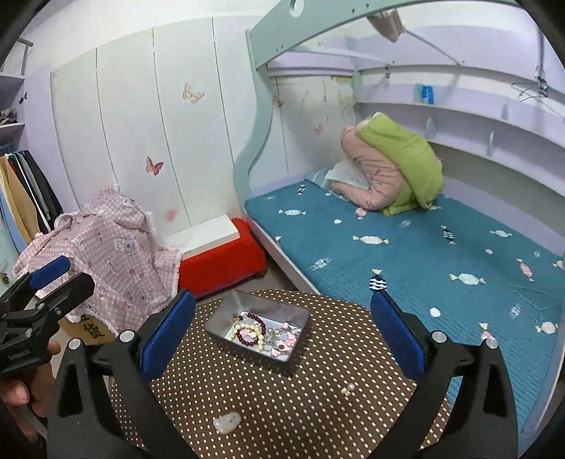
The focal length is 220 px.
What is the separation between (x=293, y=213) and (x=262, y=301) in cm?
98.0

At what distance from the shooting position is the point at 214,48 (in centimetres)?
98.1

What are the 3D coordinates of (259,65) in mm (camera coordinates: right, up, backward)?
(-140, 1026, -1067)

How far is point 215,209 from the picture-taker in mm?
1485

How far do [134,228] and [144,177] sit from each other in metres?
0.389

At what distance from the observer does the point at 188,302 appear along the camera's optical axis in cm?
10.3

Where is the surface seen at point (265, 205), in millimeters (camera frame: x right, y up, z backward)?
(-113, 161, -1430)

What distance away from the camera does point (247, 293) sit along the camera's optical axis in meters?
0.348

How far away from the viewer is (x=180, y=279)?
117.2 cm

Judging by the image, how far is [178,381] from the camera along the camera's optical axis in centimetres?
27.2

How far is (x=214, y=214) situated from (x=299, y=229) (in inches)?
26.74

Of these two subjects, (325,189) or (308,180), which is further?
(308,180)

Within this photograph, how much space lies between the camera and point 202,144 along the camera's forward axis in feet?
4.121

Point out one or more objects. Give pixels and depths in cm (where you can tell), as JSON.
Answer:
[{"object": "cream bead bracelet", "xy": [259, 337]}, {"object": "grey metal tin", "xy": [225, 311], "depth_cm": 34.6}, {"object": "dark red bead bracelet", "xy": [255, 318]}]

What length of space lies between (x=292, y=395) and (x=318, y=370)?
2.23 inches

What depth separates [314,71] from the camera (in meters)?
1.308

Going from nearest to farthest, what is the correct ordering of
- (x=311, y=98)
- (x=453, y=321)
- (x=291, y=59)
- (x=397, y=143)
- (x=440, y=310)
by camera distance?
(x=453, y=321), (x=440, y=310), (x=397, y=143), (x=291, y=59), (x=311, y=98)

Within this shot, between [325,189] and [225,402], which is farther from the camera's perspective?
[325,189]
